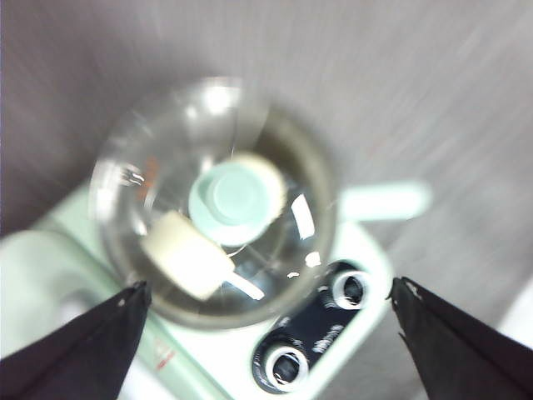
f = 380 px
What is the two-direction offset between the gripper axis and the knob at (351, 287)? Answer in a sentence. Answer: The in-plane displacement from the gripper axis to the knob at (351, 287) amounts to 0.065 m right and 0.111 m down.
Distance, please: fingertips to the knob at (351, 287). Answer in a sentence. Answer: Distance from the claw tips to the knob at (351, 287) is estimated at 0.213 m.
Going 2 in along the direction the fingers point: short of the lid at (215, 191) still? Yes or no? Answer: yes
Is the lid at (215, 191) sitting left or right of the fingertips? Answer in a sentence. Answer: To bring the tool in line with the lid at (215, 191), nudge it left.
